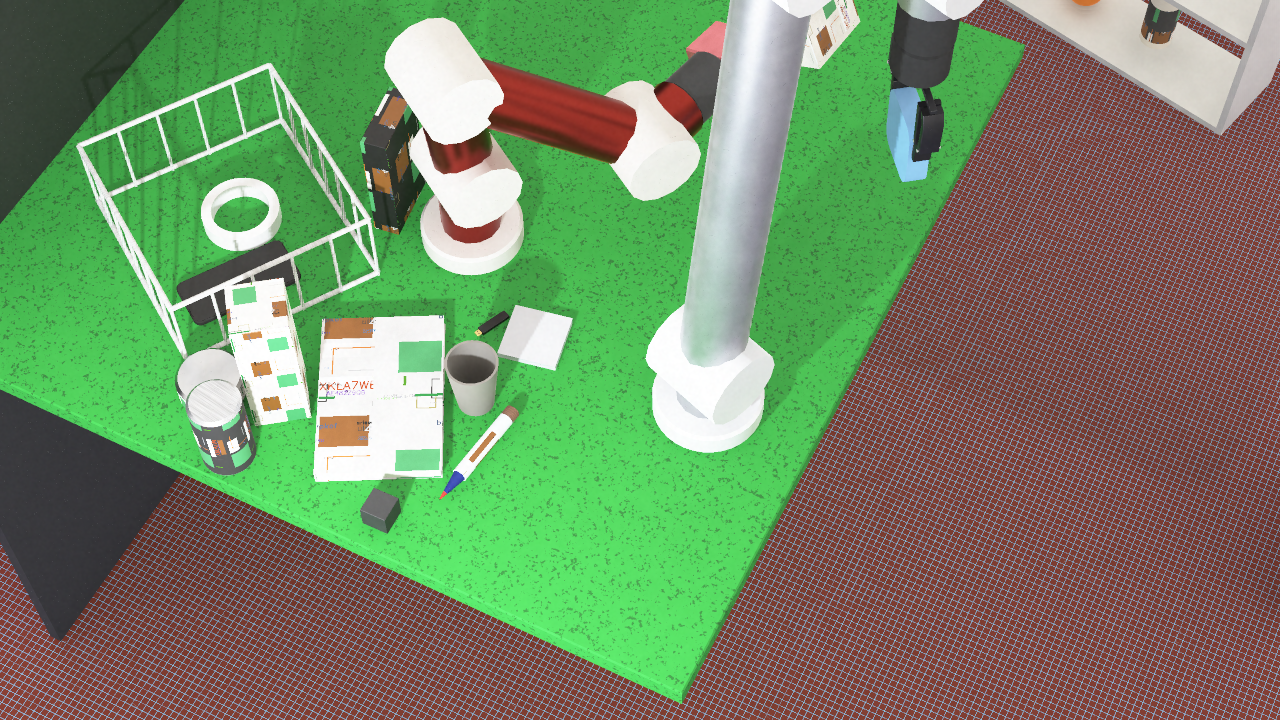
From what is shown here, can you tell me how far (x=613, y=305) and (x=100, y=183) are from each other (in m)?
0.662

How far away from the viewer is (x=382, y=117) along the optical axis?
2637 millimetres

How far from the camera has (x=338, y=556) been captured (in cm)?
348.9

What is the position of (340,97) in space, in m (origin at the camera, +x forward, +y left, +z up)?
(2.889, 0.409, 0.358)

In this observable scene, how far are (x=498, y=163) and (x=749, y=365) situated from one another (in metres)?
0.407

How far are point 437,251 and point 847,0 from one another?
24.97 inches

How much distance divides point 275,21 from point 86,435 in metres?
0.721

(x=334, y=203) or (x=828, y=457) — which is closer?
(x=334, y=203)

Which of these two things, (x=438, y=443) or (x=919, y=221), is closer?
(x=438, y=443)

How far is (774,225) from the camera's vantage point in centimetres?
277.1

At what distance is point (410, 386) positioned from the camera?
8.574 ft

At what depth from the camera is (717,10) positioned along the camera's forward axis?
297.5 centimetres

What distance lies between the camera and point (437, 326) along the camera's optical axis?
2.662 metres

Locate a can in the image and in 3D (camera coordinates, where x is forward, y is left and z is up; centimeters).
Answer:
(221, 427), at (247.2, 48.9, -7.9)

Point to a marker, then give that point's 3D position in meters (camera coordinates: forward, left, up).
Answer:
[481, 448], at (2.567, 0.192, -0.107)

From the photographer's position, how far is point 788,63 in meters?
2.088

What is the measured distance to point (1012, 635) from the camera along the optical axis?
3412 mm

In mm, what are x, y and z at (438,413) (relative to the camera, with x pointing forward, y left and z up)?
(2592, 247, -65)

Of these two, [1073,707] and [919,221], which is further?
[1073,707]
